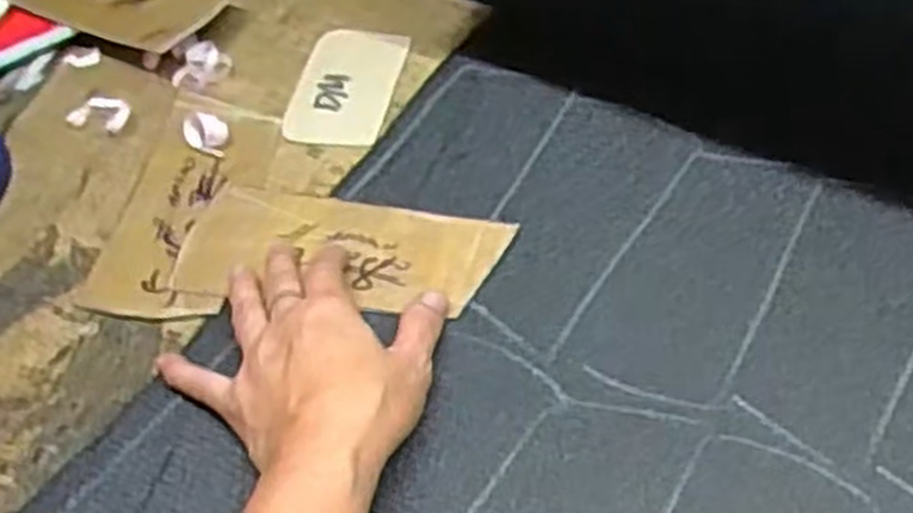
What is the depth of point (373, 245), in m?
0.471
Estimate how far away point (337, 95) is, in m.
0.554
